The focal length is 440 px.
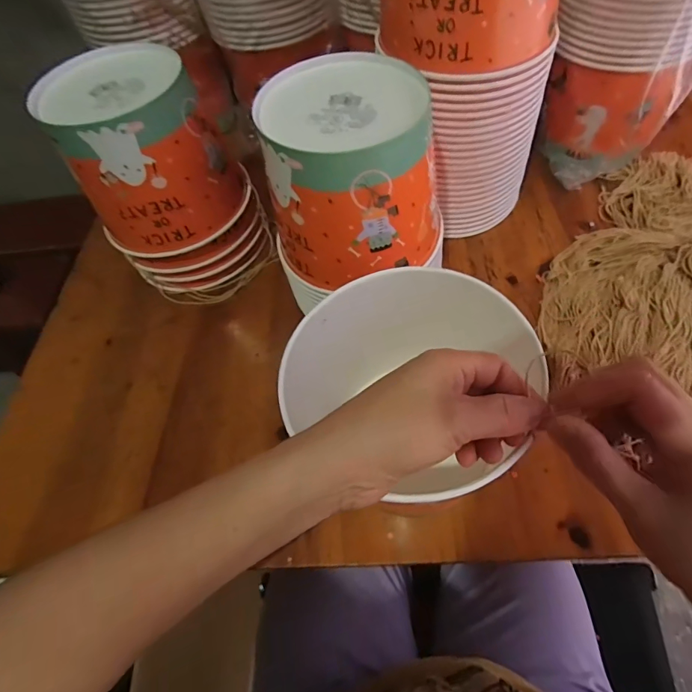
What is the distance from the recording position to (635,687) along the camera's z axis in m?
0.481

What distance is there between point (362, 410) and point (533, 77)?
0.353m

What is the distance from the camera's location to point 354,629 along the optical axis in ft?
1.558

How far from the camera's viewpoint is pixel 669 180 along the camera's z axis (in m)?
0.480

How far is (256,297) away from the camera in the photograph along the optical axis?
0.493 metres

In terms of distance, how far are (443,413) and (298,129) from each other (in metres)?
0.231

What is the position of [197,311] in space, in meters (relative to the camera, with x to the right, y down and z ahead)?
(-0.162, -0.040, 0.497)

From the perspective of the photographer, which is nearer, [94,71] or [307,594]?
[94,71]

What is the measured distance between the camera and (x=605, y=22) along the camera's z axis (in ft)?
1.296

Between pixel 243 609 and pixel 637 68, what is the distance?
868 millimetres

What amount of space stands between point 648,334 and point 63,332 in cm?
59.0

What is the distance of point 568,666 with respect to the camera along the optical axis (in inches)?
16.95

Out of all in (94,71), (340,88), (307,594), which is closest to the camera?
(340,88)

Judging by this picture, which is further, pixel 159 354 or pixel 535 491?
pixel 159 354

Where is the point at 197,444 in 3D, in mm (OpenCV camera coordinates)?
(-136, 90, 425)

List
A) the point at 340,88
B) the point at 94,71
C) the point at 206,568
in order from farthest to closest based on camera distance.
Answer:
the point at 94,71
the point at 340,88
the point at 206,568

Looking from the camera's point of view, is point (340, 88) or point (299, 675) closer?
point (340, 88)

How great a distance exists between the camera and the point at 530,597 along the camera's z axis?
0.473 m

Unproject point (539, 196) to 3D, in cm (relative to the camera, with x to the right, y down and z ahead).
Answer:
(24.1, -18.7, 51.1)

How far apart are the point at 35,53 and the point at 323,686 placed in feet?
3.624

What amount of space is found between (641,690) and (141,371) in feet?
2.119

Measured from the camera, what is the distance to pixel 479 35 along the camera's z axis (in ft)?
1.049

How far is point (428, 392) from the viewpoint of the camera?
0.699 ft
